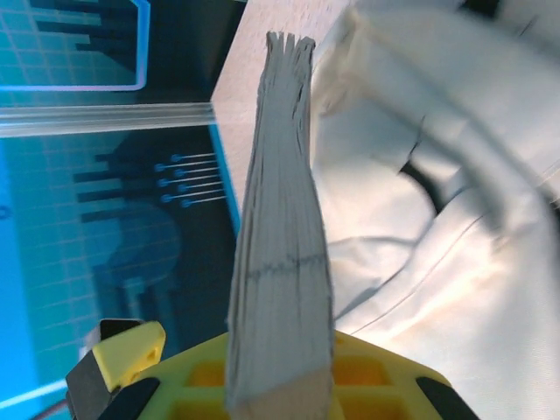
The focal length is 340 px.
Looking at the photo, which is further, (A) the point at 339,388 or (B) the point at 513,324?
(B) the point at 513,324

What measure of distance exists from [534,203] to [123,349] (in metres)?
0.244

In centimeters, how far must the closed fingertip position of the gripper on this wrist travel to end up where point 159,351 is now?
13.5

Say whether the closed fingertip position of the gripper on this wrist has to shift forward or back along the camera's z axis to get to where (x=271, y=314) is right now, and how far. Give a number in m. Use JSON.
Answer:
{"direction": "back", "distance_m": 0.039}

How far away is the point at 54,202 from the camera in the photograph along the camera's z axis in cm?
66.7

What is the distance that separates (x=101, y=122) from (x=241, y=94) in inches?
12.86

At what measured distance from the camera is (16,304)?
601mm

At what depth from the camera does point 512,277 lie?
0.195 m

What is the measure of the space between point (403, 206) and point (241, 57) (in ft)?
1.490

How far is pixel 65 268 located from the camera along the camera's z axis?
645 millimetres

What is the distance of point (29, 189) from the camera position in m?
0.656

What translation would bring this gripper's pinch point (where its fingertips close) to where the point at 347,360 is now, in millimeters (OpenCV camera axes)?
(12, -4, -22)

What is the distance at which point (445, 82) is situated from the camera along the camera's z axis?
22.4 centimetres

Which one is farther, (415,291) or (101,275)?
(101,275)

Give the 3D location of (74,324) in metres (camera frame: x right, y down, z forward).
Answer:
(-0.382, 0.205, 0.627)

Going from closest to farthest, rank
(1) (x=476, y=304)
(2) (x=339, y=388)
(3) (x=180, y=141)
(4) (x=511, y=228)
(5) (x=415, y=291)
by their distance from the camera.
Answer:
(2) (x=339, y=388)
(4) (x=511, y=228)
(1) (x=476, y=304)
(5) (x=415, y=291)
(3) (x=180, y=141)

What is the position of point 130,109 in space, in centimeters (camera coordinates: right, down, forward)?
(-32.8, -22.6, 74.1)

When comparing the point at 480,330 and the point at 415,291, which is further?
the point at 415,291

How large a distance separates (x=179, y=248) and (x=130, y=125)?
287 mm

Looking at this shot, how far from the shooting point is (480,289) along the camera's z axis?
0.216m

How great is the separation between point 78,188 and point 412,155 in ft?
2.223

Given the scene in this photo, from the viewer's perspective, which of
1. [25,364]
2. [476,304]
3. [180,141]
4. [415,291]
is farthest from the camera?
[180,141]

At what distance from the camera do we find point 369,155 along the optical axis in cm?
26.4

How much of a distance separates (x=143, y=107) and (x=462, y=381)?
29.87 inches

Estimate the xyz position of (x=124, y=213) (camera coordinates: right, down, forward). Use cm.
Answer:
(-32.7, 0.1, 71.2)

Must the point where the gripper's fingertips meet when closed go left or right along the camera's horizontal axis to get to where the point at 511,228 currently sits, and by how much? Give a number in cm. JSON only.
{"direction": "right", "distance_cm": 13.0}

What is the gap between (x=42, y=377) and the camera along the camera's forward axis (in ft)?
1.926
